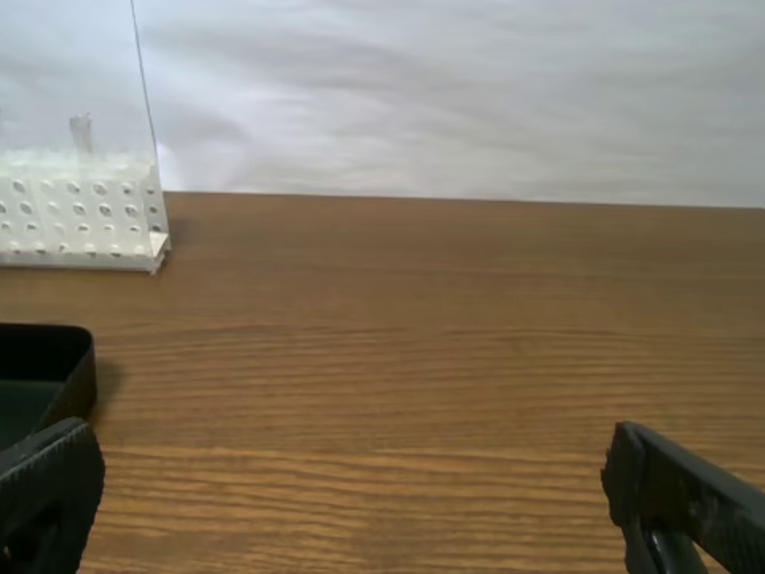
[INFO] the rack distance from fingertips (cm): 44.2
